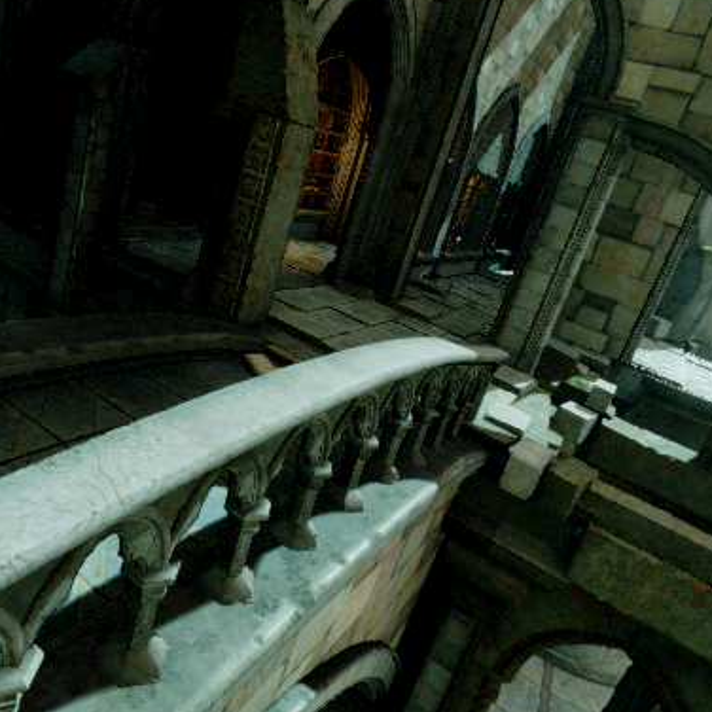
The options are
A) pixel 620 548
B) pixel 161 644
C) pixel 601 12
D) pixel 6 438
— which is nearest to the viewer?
pixel 161 644

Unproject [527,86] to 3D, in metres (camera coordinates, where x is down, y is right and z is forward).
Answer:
(-7.80, 4.91, 17.42)

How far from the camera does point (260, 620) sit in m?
3.38

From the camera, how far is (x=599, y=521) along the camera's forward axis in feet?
23.3

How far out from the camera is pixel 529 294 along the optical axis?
35.7 feet

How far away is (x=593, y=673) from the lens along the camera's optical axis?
53.9 ft

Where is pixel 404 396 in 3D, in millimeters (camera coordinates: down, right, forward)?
(321, 385, 4971)

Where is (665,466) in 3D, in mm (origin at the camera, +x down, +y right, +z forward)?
(1818, 5126, 10394)

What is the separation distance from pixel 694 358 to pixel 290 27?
15.6m

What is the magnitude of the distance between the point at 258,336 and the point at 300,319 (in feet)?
3.81

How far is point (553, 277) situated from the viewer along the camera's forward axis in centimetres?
1061

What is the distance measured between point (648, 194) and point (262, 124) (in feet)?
31.1

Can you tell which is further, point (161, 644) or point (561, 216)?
point (561, 216)

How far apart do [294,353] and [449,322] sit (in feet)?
15.7

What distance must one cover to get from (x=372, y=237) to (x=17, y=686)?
10851 millimetres

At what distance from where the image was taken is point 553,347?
13.7 m

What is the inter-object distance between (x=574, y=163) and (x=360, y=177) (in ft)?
13.4

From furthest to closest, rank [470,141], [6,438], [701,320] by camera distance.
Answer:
[701,320]
[470,141]
[6,438]

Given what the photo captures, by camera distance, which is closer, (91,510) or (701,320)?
(91,510)

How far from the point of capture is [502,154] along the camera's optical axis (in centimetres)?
1826

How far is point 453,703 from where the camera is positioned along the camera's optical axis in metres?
8.49

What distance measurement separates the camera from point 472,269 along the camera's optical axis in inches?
779

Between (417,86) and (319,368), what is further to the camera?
(417,86)
